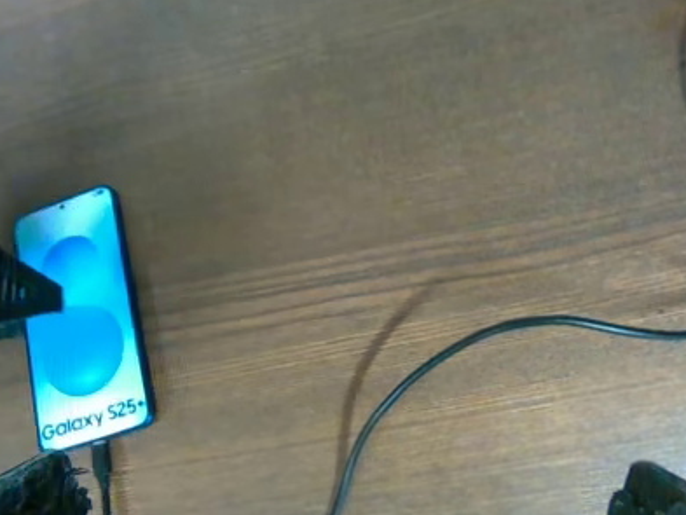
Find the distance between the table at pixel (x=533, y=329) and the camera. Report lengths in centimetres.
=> Maybe 30.5 cm.
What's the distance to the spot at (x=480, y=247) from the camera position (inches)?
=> It's about 12.7 in away.
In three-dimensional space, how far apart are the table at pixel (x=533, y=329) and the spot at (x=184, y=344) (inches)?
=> Estimated: 8.0 in.
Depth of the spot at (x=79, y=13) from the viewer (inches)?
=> The camera is 17.2 in from the spot at (x=79, y=13).
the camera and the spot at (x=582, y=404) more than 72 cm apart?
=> no
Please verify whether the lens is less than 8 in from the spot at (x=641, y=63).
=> no
